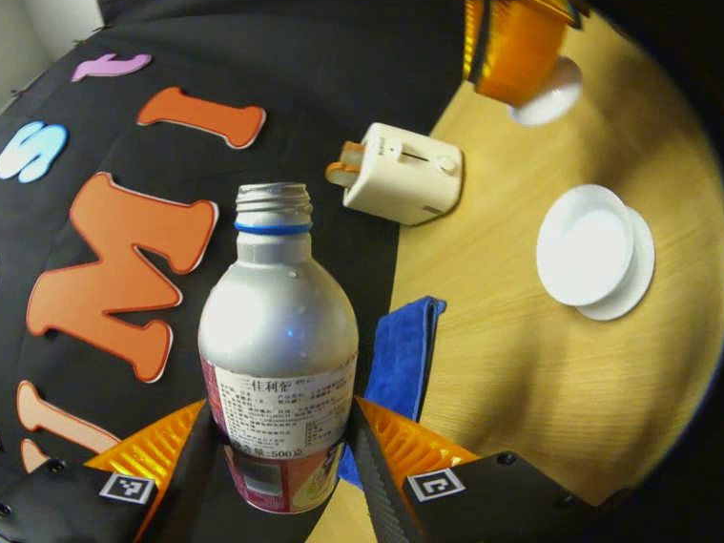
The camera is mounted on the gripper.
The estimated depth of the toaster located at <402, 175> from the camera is 41.6 cm.
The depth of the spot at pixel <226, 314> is 8.8 cm.
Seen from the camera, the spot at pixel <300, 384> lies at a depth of 8.7 cm.
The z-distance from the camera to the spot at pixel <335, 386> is 9.7 cm.
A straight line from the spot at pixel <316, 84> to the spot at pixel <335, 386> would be 67.5 cm long.
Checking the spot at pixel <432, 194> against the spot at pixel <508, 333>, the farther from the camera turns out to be the spot at pixel <432, 194>.
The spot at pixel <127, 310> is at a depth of 35.3 cm.
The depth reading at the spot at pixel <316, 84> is 54.3 cm.
